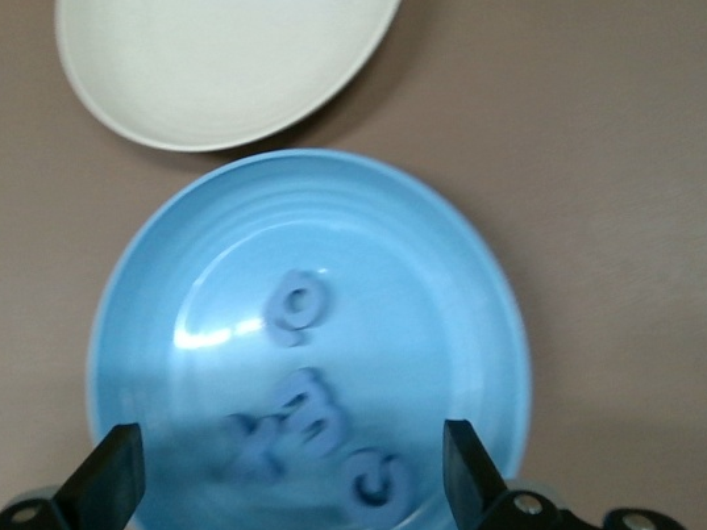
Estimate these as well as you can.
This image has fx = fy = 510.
(1) Find the gripper-frame vertical offset from the pointing axis to the blue plate at (306, 311).
a. 2.1 cm down
b. 2.1 cm up
Solution: b
(2) Please estimate how far the blue plate at (306, 311) lies ahead of the gripper tips along its pointing axis.
a. 30.7 cm
b. 3.5 cm
c. 7.3 cm
d. 14.9 cm
Solution: c
